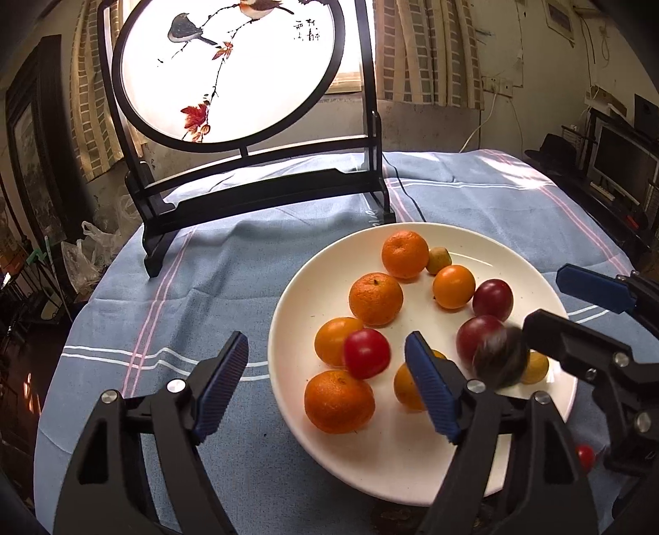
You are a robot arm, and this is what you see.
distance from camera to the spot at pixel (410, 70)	59 centimeters
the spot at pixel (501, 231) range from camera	29 centimeters
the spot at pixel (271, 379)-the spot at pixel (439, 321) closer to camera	the spot at pixel (271, 379)
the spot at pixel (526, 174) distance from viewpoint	41 centimeters
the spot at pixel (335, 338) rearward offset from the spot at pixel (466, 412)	10 centimeters
